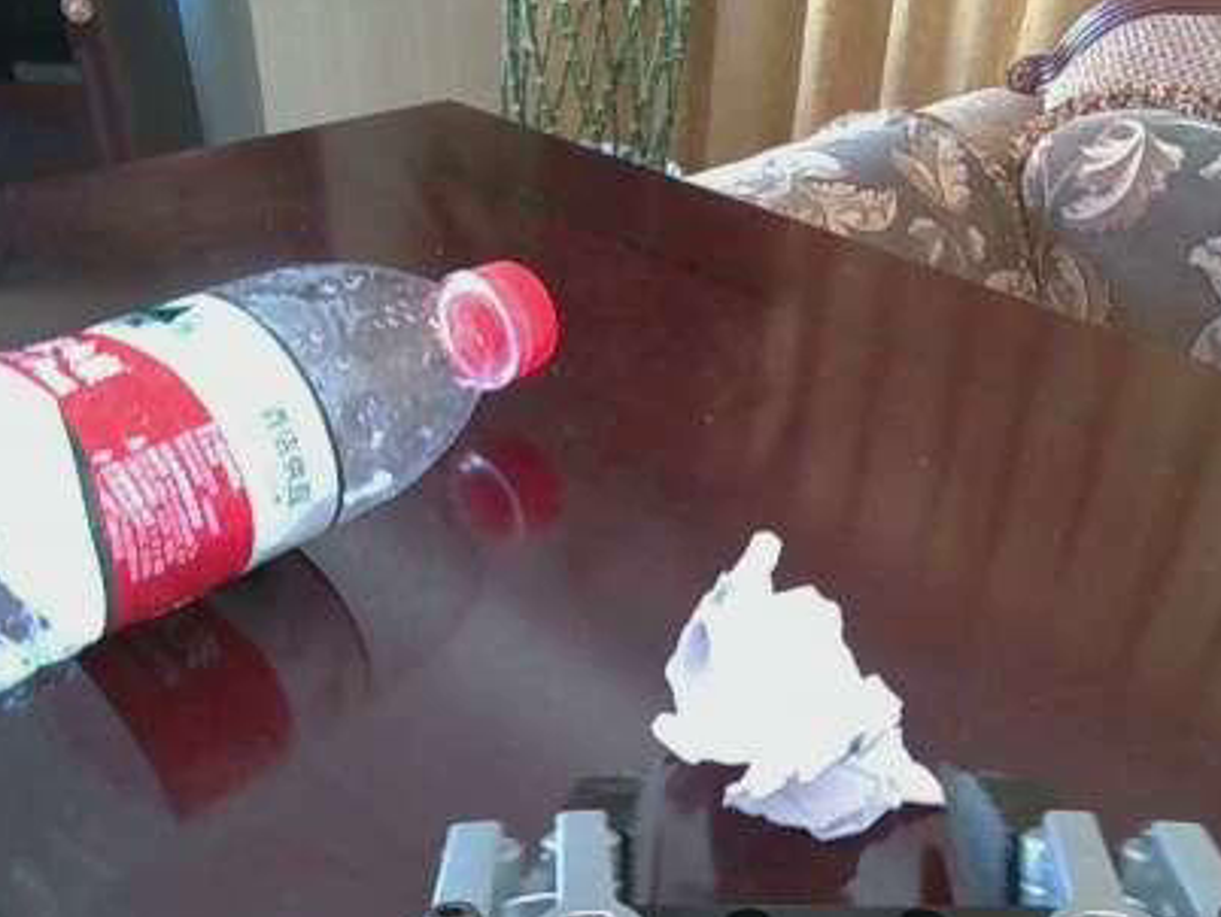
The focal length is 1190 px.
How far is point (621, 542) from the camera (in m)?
0.31
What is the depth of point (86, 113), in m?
1.97
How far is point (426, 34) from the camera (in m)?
2.58
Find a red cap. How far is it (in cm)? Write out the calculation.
Pixel: (493, 320)
Edges: (471, 267), (521, 377)
Span in pixels = sqrt((521 - 471)^2 + (377 - 267)^2) = 121 px
Actual span ≈ 3.3 cm
Distance from the camera = focal length * actual span / span in pixels = 1190 * 3.3 / 121 = 32.5 cm
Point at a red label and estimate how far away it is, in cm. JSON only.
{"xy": [171, 472], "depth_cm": 23.7}
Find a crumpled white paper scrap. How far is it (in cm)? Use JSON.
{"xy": [791, 699], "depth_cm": 23.4}
